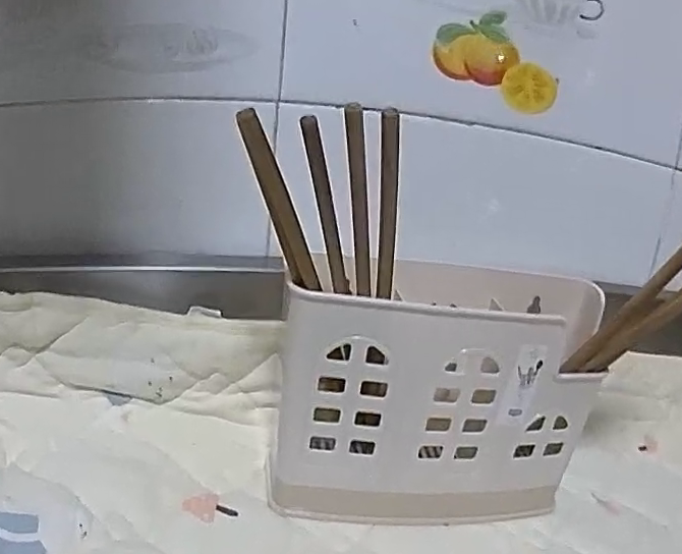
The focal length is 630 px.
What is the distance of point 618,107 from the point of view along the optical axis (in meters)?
0.45

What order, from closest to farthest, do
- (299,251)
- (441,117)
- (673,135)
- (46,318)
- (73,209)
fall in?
(299,251), (46,318), (73,209), (441,117), (673,135)

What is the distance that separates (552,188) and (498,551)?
26.5 cm

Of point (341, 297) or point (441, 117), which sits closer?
point (341, 297)

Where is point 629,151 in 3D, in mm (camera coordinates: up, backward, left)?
(109, -461, -232)

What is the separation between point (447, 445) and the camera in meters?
0.34

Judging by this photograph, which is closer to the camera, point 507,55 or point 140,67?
point 140,67

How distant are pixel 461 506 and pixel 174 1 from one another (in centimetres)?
35.9

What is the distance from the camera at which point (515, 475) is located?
0.36 metres

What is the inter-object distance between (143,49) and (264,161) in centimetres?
17.5

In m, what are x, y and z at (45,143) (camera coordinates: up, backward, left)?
(0.095, -0.373, 0.188)

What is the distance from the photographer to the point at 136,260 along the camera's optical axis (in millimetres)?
401

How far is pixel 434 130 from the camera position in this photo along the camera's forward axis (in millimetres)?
426

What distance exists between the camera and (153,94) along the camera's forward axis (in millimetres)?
379

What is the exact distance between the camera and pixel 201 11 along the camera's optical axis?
366 millimetres

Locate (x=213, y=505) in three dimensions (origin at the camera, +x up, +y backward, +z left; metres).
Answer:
(-0.133, -0.343, 0.074)

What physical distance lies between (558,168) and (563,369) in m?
0.18

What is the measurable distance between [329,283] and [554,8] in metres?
0.27

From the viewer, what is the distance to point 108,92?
14.63 inches

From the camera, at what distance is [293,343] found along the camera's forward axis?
31.3 cm

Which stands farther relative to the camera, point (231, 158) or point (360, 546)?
point (231, 158)

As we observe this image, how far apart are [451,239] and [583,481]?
7.93 inches

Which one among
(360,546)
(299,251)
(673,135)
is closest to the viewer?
(299,251)
